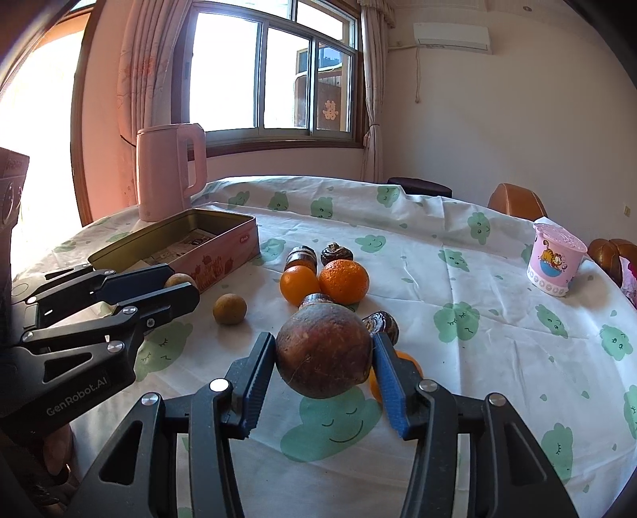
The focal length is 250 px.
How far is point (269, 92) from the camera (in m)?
1.33
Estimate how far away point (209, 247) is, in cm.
23.6
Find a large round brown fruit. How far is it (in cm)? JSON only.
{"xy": [323, 344], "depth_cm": 10.2}
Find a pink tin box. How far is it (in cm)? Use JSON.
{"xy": [178, 243], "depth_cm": 34.0}
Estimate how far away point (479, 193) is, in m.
1.92
